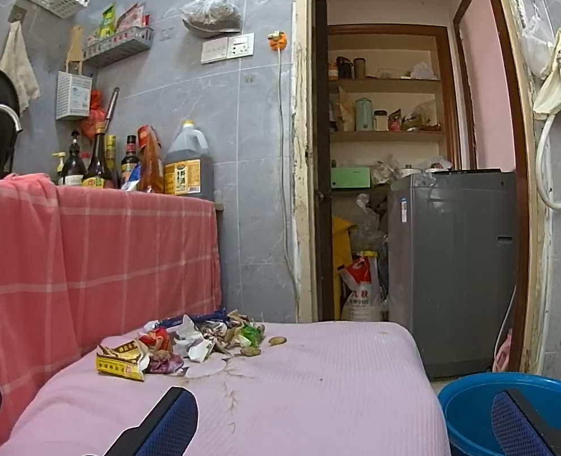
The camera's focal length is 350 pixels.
1. Depth ordering question: the small brownish scrap at 278,341 in front of pixel 166,210 relative to the camera? Write 1 for yes and 0 for no.
1
2. For this image, determine the depth of pixel 368,285. Measure in inches.
Approx. 71 inches
3. How far apart, point to point, are pixel 325,404 and pixel 428,332? Measure in inches.
Approx. 44 inches
4. What depth would a depth sensor at the camera report for pixel 312,420? Measure in inches.
Approx. 10 inches
